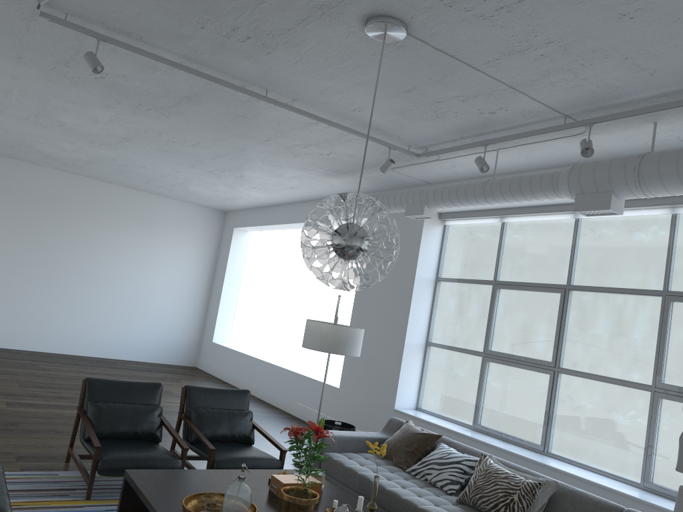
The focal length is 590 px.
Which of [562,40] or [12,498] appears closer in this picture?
[562,40]

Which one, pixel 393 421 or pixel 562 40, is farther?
pixel 393 421

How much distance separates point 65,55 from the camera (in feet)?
15.7

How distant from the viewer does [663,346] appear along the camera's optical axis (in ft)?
15.4

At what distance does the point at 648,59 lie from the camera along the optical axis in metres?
3.30

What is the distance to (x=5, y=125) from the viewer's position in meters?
7.72

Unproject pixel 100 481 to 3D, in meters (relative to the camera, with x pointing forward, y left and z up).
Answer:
(4.43, 1.81, -1.69)

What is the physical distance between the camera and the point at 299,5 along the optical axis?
11.0ft

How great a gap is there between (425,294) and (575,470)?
262 centimetres

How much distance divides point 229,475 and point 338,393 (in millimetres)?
3963

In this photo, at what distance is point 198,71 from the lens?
448cm

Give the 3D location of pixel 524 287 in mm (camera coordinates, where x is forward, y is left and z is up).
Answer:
(5947, -1841, -319)

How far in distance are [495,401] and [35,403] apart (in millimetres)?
12022

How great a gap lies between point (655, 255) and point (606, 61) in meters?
17.7

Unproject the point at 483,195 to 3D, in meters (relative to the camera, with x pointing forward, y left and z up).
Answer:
(5.25, -1.26, 0.54)

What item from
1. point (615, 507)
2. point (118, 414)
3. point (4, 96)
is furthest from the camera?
point (4, 96)

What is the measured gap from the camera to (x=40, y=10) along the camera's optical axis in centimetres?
381

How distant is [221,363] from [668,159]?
28.8ft

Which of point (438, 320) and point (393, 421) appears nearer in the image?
point (393, 421)

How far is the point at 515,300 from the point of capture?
16.7m

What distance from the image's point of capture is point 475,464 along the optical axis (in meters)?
4.41

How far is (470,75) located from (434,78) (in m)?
0.26

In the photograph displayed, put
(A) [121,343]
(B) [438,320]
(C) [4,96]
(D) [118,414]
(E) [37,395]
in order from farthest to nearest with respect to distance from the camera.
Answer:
(B) [438,320] → (A) [121,343] → (E) [37,395] → (C) [4,96] → (D) [118,414]
